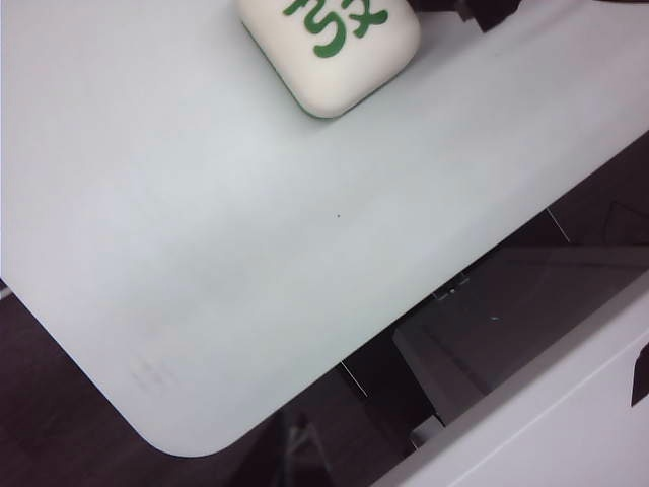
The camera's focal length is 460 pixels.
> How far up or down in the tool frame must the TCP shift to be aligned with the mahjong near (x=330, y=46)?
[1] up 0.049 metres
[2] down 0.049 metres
1
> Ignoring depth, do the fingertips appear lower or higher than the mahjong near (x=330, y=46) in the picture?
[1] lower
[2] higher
1
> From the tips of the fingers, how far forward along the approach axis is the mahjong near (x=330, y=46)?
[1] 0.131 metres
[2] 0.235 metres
2
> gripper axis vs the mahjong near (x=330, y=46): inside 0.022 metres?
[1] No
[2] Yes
1
